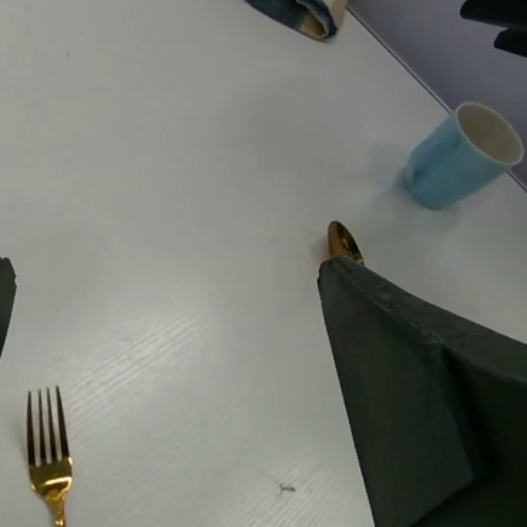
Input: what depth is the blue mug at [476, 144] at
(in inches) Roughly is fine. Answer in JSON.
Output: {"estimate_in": 23}
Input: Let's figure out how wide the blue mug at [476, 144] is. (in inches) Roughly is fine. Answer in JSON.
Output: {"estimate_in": 3}
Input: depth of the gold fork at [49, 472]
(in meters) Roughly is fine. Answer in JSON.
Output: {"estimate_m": 0.35}
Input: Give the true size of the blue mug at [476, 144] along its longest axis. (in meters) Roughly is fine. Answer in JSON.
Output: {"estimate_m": 0.12}
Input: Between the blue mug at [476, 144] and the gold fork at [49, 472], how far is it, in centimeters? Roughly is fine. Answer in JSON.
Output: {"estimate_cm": 52}
